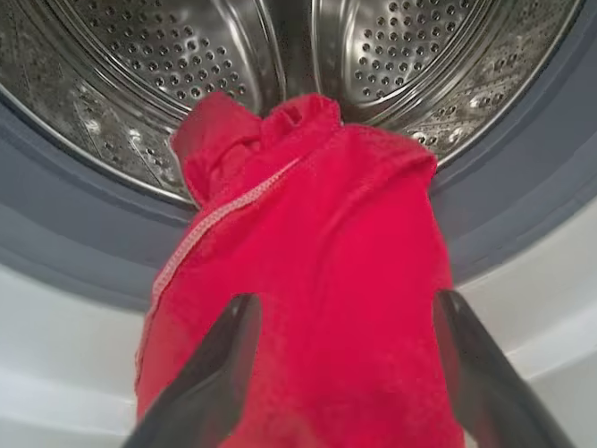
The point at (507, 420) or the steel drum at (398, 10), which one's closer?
point at (507, 420)
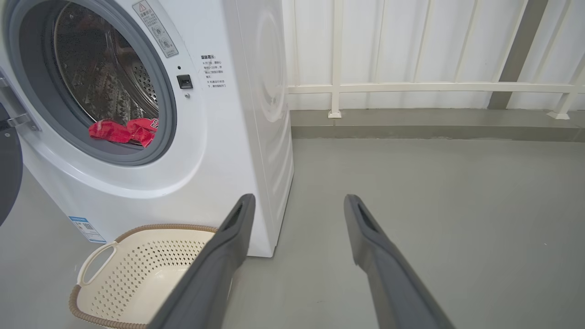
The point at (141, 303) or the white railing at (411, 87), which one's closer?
point at (141, 303)
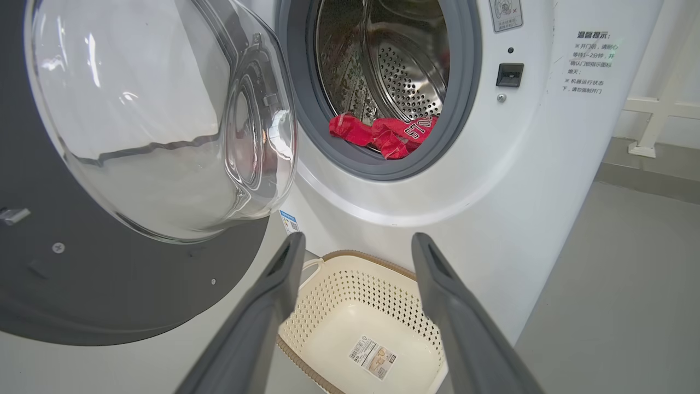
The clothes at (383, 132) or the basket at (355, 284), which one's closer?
clothes
